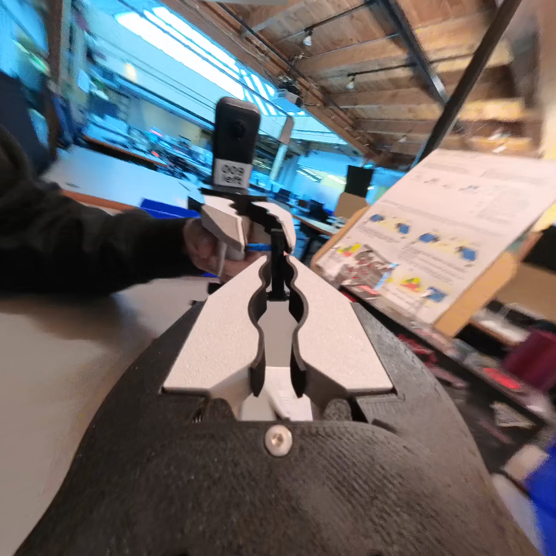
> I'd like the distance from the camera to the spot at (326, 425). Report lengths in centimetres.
5.2 centimetres.
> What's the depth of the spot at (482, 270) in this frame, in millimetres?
398 millimetres.
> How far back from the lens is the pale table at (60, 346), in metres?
0.257 metres.
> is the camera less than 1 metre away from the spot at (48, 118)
No.
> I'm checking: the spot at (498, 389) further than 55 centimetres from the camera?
No.
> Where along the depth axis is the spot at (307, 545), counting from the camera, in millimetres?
37 millimetres.
